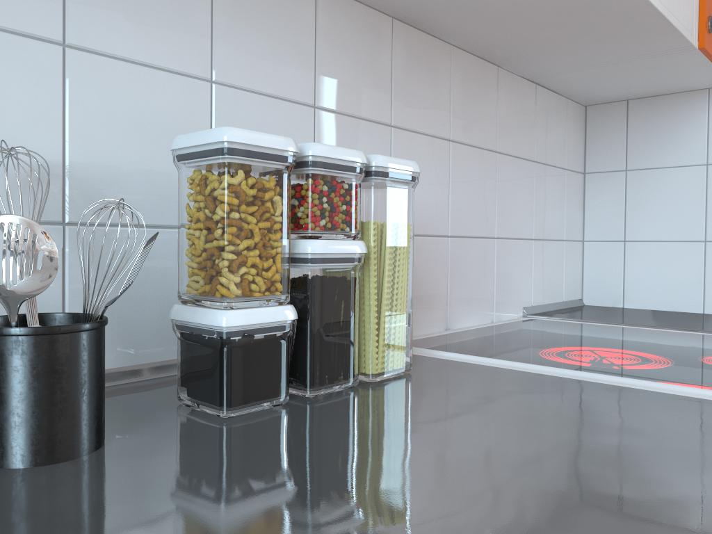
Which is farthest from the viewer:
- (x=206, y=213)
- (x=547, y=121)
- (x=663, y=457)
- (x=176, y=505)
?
(x=547, y=121)

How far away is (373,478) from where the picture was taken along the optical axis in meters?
0.41

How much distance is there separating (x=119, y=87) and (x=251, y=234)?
267 mm

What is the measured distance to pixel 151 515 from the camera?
1.16 feet

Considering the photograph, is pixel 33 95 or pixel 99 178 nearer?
pixel 33 95

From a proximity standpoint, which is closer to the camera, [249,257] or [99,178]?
[249,257]

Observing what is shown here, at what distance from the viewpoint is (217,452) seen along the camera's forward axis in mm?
462

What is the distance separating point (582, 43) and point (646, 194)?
22.8 inches

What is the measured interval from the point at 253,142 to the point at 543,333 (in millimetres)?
775

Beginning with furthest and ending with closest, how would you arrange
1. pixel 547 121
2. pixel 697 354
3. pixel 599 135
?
1. pixel 599 135
2. pixel 547 121
3. pixel 697 354

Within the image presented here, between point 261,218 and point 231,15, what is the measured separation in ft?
1.20

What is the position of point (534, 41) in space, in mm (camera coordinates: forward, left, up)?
(1172, -374, 416)

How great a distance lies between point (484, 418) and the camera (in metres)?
0.56

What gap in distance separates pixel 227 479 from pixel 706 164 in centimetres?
151

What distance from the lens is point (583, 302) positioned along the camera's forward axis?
1.70 m

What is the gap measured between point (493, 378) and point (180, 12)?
579mm

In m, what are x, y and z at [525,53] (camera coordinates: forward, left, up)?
(1.25, -0.38, 0.42)

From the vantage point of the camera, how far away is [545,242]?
5.01 ft

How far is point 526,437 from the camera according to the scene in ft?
1.67

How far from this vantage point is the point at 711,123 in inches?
58.7

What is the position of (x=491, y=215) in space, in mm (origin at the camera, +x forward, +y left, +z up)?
(1324, -332, 95)

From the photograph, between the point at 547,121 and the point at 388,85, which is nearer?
the point at 388,85

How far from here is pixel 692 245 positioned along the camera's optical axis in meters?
1.52
